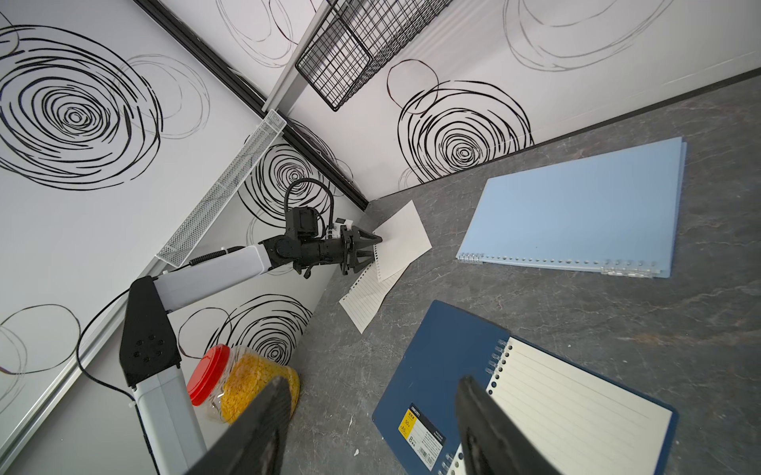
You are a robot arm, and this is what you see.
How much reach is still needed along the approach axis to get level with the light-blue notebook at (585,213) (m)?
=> around 0.281m
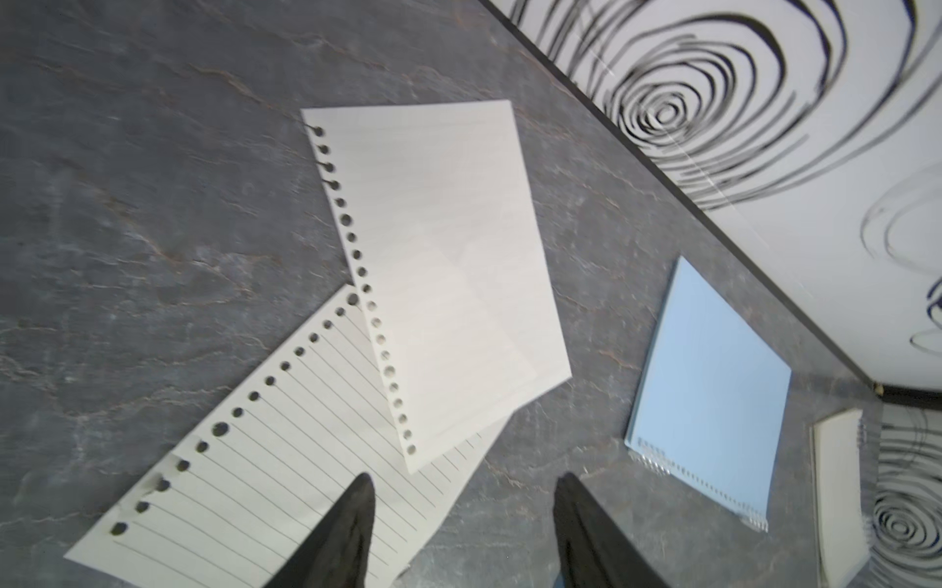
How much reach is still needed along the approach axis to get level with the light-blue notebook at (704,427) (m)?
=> around 0.186m
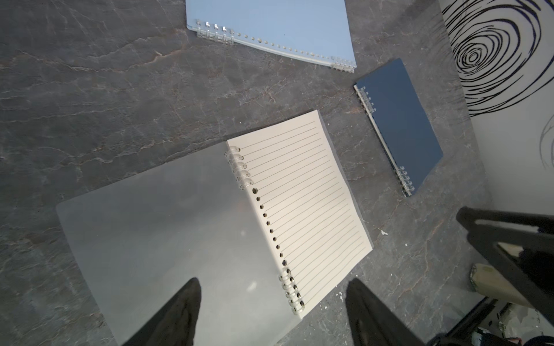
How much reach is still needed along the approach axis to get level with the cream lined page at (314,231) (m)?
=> around 0.133m
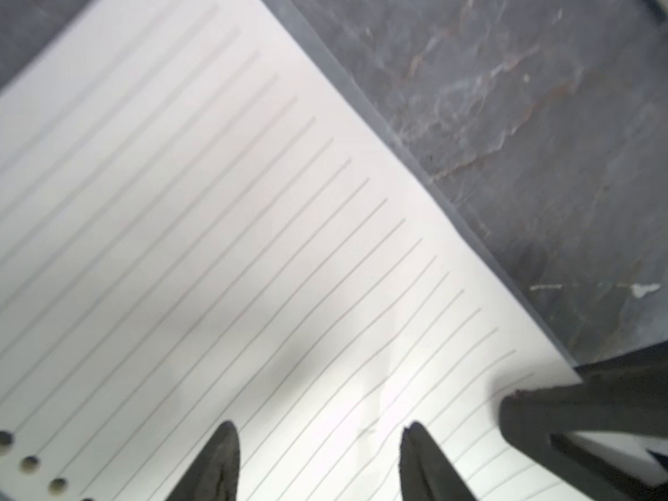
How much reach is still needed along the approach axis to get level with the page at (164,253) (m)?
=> around 0.036m
